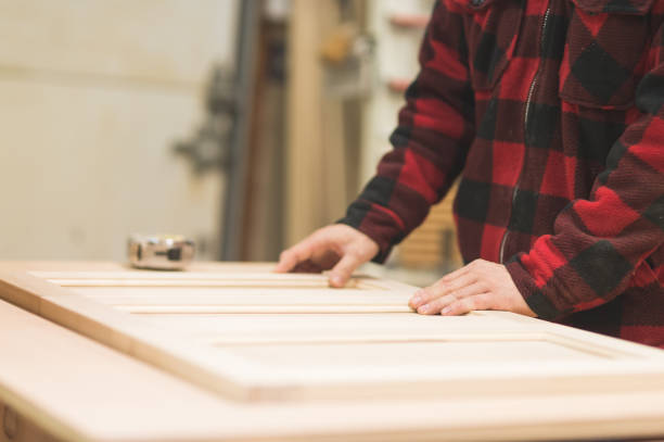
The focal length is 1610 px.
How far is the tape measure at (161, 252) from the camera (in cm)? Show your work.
Edge pixels: (127, 250), (194, 254)
Real span: about 9.5 cm
Span in the image = sqrt((194 - 127)^2 + (254 - 250)^2) = 67 px
Depth = focal length * real span / span in the image = 1610 * 9.5 / 67 = 228.3 cm
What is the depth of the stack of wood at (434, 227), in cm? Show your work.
Edge pixels: (452, 187), (452, 269)
Real span: about 18.1 cm
Span in the image = 269 - 187 = 82 px
Depth = focal length * real span / span in the image = 1610 * 18.1 / 82 = 355.4 cm
